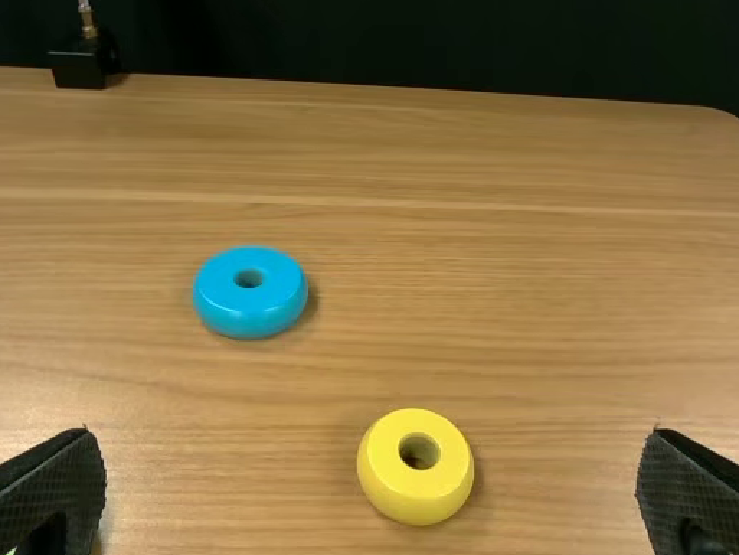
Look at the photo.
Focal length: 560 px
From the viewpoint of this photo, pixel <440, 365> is 11.8 in away.
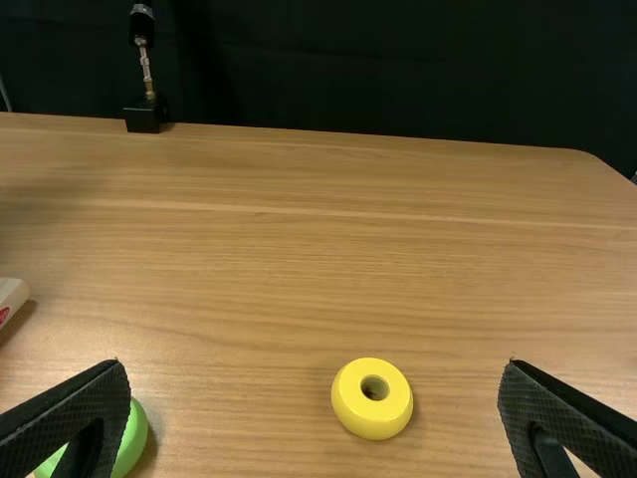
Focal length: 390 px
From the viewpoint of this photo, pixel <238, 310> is 11.8 in away.
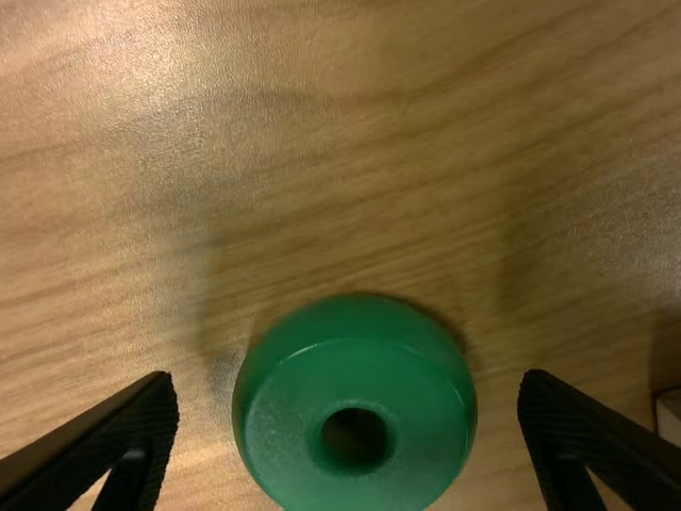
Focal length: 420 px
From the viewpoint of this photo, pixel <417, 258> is 4.0 in away.
